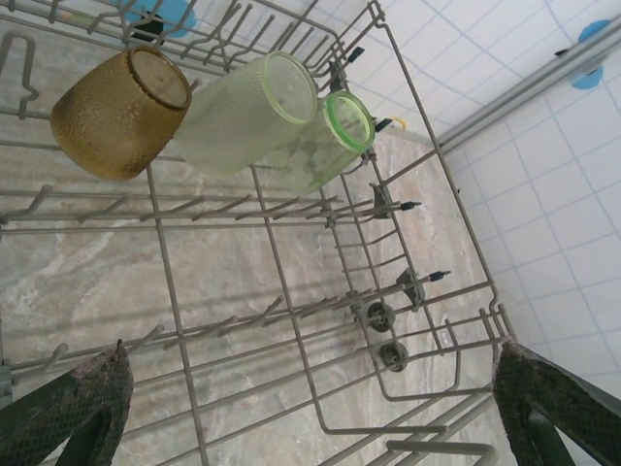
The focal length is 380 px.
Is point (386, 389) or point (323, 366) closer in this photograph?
point (323, 366)

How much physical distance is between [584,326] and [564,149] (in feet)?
1.029

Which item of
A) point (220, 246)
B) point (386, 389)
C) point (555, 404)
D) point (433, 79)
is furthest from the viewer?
point (433, 79)

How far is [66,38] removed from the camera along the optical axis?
0.367 m

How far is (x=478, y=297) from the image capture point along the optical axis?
0.655 m

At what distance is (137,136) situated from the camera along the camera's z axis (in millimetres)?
259

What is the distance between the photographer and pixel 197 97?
315 millimetres

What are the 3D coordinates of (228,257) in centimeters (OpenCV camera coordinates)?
(-8.1, 2.3, 38.2)

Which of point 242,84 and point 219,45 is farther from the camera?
point 219,45

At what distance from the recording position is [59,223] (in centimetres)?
29.9

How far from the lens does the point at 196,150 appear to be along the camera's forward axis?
33.0 cm

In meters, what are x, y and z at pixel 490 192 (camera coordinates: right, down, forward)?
(0.372, -0.086, 0.777)

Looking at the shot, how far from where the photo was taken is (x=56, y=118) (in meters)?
0.260

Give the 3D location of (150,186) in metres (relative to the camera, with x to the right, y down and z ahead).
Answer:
(-0.138, -0.042, 0.330)

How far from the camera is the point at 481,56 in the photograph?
61.9 centimetres

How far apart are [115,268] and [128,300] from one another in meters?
0.029

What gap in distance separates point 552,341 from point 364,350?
460 mm

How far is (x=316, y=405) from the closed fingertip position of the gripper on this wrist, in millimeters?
303

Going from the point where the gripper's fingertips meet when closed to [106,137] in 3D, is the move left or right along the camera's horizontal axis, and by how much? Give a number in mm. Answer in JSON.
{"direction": "left", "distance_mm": 138}

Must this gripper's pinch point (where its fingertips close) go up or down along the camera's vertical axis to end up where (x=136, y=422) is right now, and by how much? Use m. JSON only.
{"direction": "down", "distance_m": 0.105}

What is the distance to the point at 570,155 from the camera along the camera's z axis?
0.671 metres

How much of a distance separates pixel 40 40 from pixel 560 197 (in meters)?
0.786

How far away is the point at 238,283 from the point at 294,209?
0.420 ft

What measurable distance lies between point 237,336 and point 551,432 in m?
0.302

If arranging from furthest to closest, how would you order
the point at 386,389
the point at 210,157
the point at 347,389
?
the point at 386,389 > the point at 347,389 > the point at 210,157

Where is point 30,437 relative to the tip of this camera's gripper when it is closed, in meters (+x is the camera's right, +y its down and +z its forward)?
(-0.047, 0.000, -0.034)
